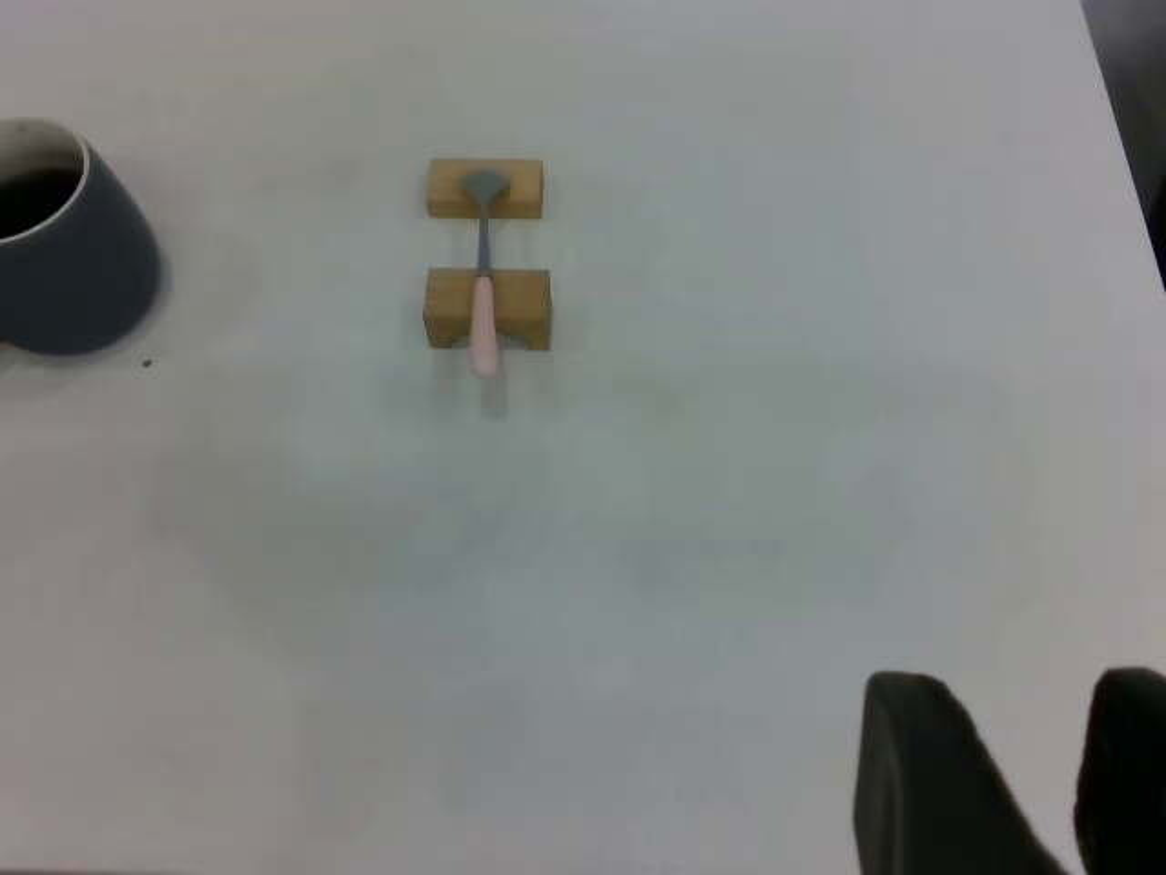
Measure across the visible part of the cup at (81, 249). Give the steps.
True size ≈ 10.3 cm
Edges: (81, 137), (81, 354)
Size in the image = 354 - 137 = 217 px
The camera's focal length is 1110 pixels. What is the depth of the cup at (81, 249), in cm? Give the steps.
Distance = focal length · true size / size in the image = 1110 · 10.3 / 217 = 52.7 cm
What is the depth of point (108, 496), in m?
0.511
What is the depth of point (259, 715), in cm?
46.4
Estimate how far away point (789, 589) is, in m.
0.491
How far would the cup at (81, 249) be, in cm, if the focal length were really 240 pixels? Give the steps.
Distance = focal length · true size / size in the image = 240 · 10.3 / 217 = 11.4 cm
